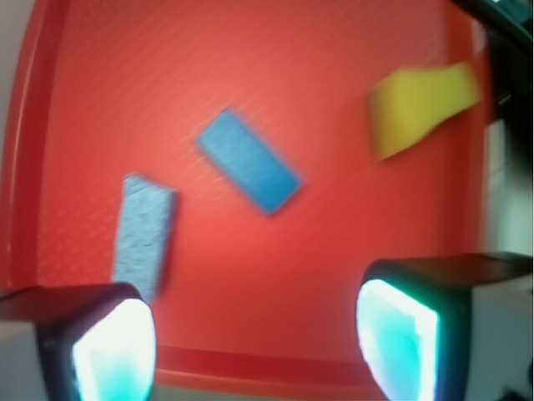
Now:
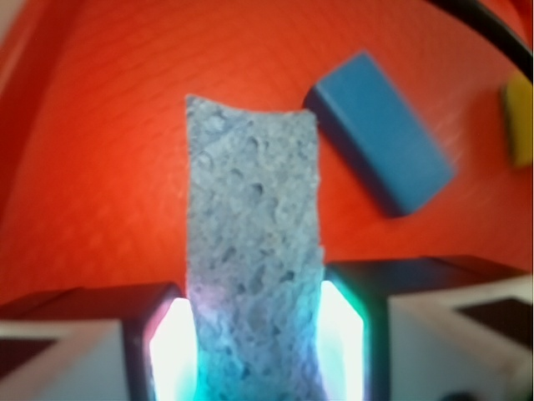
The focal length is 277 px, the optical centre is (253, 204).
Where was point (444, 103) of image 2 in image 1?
[313, 120]
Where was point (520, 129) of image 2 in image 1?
[384, 130]
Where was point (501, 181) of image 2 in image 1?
[369, 174]
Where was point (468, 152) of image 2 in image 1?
[335, 156]
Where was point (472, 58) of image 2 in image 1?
[345, 71]
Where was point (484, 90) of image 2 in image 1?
[355, 99]
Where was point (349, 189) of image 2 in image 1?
[237, 198]
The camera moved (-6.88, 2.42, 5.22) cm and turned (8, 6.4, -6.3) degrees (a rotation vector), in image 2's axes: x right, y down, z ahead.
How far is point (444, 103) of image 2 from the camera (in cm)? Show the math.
In image 1: (313, 120)
Lens distortion: too large to triangulate
Depth by eye: about 12.4 cm
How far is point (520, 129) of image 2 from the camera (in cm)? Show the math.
In image 1: (384, 130)
Lens distortion: too large to triangulate
Depth by eye: about 12.1 cm
